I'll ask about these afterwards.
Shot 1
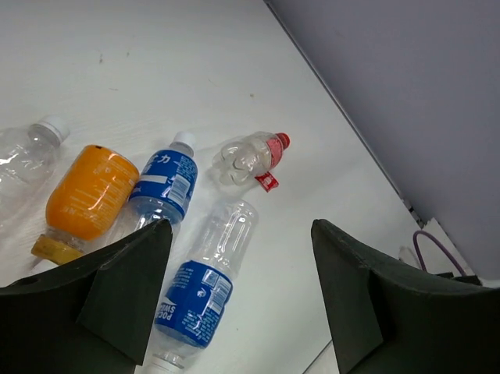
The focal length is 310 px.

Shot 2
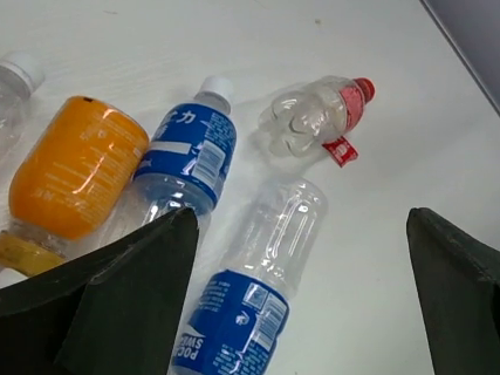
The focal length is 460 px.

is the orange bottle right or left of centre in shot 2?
Left
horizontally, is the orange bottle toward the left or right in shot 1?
Left
